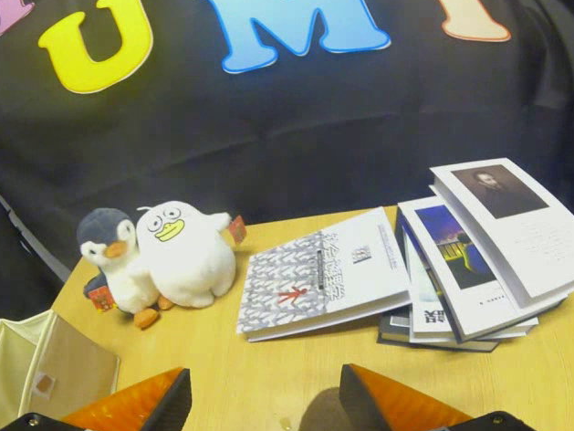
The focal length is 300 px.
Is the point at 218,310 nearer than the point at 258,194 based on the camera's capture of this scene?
Yes

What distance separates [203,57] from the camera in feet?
1.767

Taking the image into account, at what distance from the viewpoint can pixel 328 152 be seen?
2.148ft

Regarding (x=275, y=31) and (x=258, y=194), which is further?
(x=258, y=194)

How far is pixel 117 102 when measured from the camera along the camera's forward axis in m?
0.585

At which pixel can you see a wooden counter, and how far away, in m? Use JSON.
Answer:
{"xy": [240, 427], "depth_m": 0.284}

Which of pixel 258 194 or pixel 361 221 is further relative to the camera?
pixel 258 194

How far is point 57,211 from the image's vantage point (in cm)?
75.5

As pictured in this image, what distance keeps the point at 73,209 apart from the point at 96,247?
50.6cm

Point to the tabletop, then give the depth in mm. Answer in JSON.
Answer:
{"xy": [222, 373], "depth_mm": 364}

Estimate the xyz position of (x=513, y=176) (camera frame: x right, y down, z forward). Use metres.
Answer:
(0.367, -0.088, 0.383)

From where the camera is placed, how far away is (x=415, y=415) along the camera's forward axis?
79 millimetres

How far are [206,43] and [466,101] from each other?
57.5cm

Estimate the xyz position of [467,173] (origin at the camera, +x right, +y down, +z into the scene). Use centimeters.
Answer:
(29.2, -8.9, 42.2)

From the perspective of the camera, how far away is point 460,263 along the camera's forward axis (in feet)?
1.041

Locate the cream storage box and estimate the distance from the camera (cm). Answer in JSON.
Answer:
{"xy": [39, 367], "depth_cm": 24.0}

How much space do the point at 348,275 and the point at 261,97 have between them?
1.490 ft

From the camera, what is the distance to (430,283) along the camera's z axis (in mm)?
331

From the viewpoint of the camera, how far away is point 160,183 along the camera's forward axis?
71.3 centimetres

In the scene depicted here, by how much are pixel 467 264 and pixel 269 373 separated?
0.304 meters
